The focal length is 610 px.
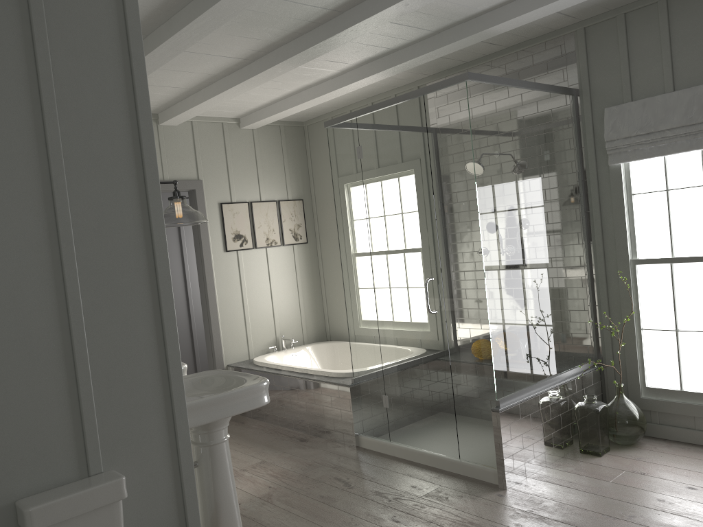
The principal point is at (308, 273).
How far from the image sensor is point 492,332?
3468 millimetres

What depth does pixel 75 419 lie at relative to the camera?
6.85 feet

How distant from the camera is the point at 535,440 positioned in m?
3.63

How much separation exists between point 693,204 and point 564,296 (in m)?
0.92

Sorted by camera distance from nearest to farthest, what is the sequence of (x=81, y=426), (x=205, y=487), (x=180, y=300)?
(x=81, y=426), (x=205, y=487), (x=180, y=300)

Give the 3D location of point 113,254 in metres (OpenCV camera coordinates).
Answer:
(-0.71, -0.07, 2.19)

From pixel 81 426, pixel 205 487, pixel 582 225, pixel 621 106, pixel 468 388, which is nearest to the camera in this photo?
pixel 81 426

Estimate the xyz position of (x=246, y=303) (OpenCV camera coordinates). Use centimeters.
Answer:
(-60, 29, 583)

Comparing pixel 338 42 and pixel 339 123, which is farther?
pixel 339 123

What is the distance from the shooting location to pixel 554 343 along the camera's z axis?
3.89 metres

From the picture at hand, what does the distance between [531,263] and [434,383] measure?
0.96 m

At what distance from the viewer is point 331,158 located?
4.32 meters

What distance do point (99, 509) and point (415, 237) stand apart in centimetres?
247

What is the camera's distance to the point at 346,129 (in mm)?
4174

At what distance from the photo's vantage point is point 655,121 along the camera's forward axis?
3.71 m

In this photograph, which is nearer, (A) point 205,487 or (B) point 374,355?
(A) point 205,487

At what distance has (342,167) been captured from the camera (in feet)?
13.9

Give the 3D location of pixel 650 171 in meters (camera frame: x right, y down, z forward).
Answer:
(2.17, -0.65, 3.86)

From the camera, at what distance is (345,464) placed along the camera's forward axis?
4095 millimetres

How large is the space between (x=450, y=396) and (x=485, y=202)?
3.95ft

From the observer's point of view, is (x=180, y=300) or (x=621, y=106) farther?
(x=180, y=300)

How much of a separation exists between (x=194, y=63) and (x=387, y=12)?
1432mm

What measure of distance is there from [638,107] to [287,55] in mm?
2226
